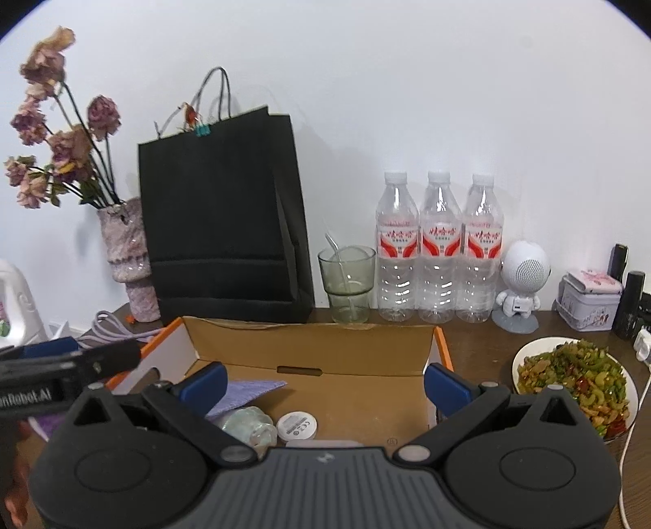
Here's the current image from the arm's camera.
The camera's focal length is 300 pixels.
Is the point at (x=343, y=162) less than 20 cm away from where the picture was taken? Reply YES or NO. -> NO
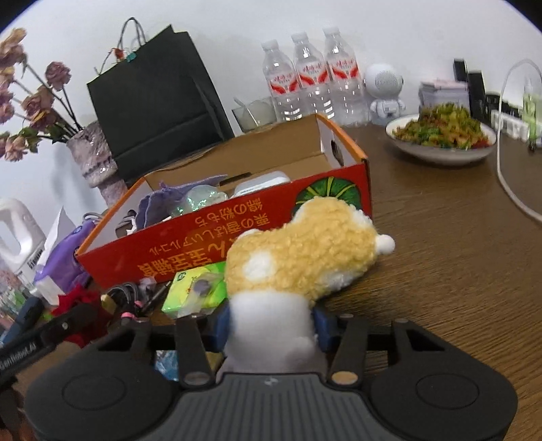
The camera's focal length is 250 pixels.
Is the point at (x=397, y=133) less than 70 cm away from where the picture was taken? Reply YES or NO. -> YES
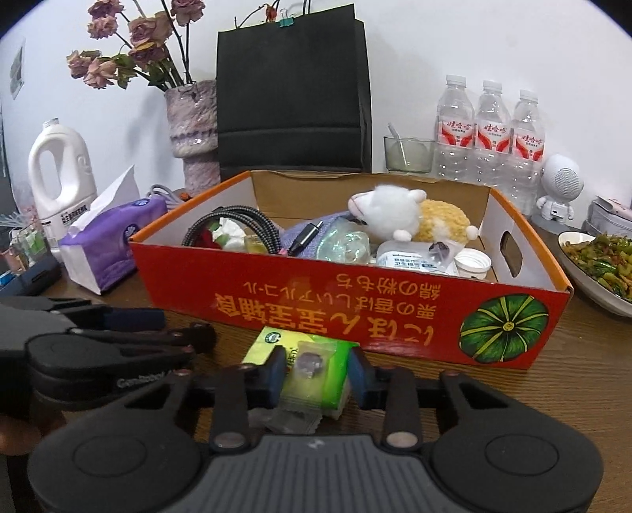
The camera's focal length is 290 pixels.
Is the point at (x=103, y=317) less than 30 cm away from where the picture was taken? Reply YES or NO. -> YES
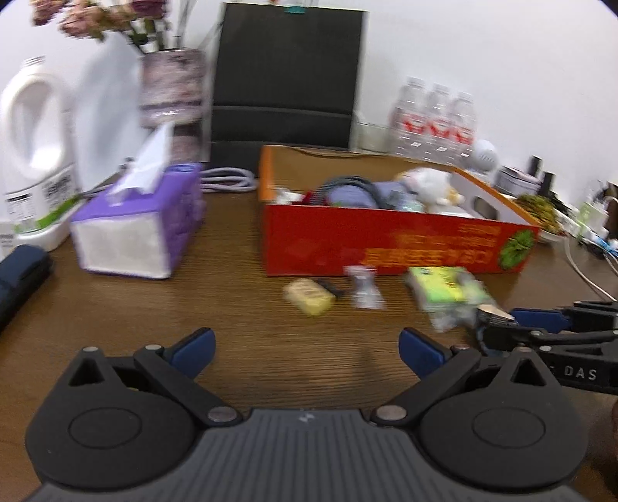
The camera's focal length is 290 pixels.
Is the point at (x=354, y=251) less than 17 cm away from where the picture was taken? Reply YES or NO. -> NO
